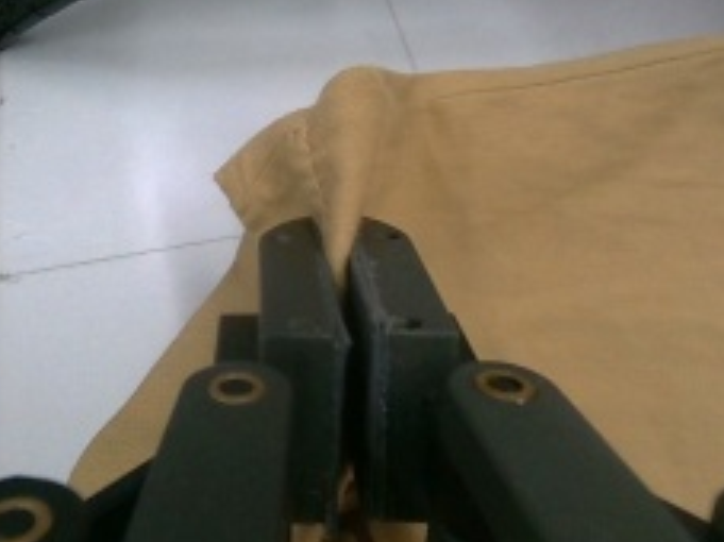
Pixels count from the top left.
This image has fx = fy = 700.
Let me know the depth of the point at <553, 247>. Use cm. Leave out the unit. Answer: 15.2
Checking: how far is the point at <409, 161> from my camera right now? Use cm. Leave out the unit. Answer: 16.5
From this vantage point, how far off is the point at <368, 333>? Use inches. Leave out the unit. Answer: 3.2
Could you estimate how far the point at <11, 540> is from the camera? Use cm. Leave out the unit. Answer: 5.4
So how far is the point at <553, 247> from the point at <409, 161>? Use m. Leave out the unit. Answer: 0.037
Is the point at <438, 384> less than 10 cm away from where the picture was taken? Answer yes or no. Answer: yes
